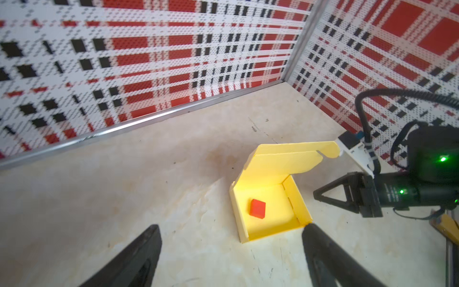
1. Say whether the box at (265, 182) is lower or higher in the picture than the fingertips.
Higher
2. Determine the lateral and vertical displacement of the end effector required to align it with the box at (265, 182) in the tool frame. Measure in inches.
3.1 inches right / 6.4 inches down
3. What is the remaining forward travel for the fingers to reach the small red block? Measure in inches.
About 7.6 inches
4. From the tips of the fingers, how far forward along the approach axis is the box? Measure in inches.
About 9.2 inches
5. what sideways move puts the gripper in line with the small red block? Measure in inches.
2.2 inches right
